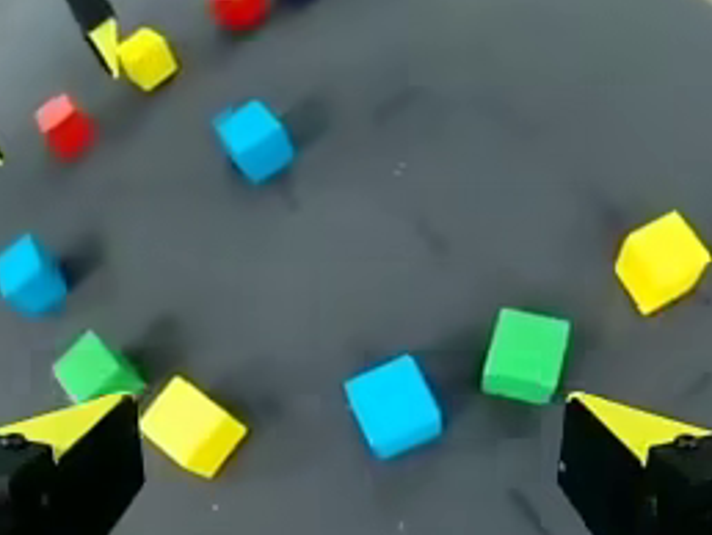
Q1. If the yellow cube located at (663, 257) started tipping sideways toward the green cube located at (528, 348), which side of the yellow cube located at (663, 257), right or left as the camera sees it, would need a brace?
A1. left

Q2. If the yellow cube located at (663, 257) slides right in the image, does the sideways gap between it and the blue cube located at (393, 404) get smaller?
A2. no

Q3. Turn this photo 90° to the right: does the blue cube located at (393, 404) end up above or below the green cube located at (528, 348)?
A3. above

